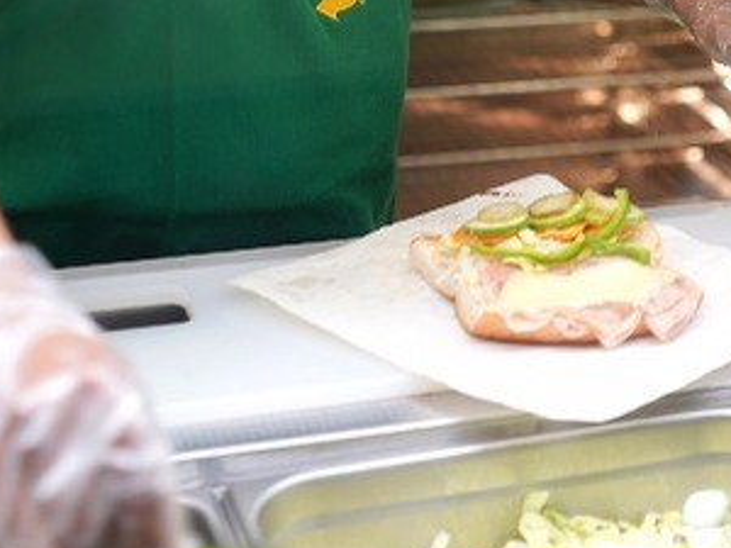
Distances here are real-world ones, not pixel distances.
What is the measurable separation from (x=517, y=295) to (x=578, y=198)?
0.64 ft

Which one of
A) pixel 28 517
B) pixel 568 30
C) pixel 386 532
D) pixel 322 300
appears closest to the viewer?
pixel 28 517

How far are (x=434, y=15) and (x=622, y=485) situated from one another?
5.77ft

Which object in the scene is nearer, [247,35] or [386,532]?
[386,532]

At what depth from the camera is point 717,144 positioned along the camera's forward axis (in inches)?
135

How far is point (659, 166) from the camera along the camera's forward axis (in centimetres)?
337

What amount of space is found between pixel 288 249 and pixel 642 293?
378 mm

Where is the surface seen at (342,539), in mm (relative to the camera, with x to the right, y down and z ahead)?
(-16, 194, 1302)

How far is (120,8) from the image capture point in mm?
1574

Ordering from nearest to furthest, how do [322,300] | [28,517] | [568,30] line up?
1. [28,517]
2. [322,300]
3. [568,30]

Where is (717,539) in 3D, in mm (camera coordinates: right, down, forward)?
(265, 201, 1319)

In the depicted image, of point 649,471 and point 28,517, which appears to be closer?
point 28,517

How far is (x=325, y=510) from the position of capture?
1.32m

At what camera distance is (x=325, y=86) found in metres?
1.72

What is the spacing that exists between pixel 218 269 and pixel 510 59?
164cm

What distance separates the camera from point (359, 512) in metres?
1.32

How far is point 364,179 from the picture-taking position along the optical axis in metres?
1.83

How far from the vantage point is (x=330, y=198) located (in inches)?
70.2

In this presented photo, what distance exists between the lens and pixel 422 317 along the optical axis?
5.01 ft

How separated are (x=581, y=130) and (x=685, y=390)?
1.90 metres

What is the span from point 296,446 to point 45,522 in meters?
0.54

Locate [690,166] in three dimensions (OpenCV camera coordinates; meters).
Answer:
(0.63, -0.21, 3.40)

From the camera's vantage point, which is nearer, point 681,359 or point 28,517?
point 28,517
